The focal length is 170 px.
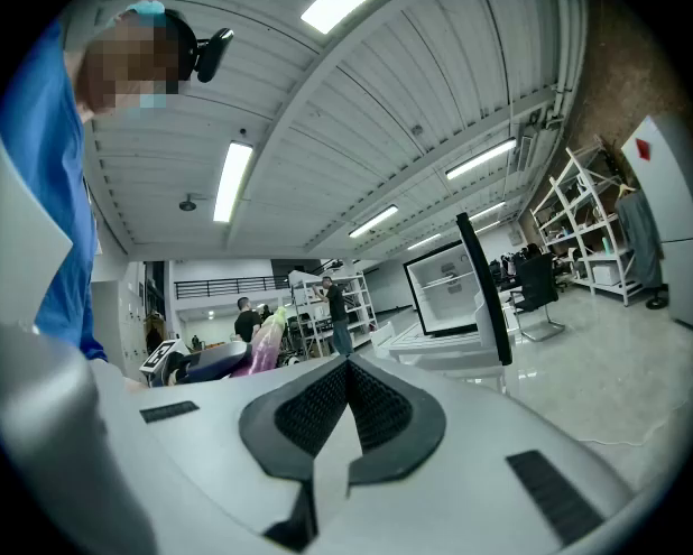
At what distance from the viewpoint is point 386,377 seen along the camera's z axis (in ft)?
0.267

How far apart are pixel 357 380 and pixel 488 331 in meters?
0.533

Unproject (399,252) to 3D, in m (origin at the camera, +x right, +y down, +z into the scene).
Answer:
(1.738, -0.801, 5.323)

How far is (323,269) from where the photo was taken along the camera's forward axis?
5.190m

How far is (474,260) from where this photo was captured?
41.2cm

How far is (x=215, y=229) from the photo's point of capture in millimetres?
2462

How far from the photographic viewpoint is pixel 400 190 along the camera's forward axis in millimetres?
2887

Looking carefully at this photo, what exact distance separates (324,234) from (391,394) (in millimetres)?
3907

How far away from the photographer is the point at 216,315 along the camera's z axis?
3891mm

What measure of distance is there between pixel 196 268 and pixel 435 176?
5947 mm

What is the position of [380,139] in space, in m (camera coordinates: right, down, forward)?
(0.425, -1.716, 1.717)

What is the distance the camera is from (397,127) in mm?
1557

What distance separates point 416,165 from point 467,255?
2079 millimetres

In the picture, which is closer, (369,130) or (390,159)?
(369,130)

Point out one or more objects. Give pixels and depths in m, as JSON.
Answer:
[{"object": "white desk", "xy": [435, 338], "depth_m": 0.914}]

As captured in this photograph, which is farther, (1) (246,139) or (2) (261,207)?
(2) (261,207)

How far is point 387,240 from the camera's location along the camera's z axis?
499.2cm

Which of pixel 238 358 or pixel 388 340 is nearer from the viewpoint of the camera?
pixel 238 358
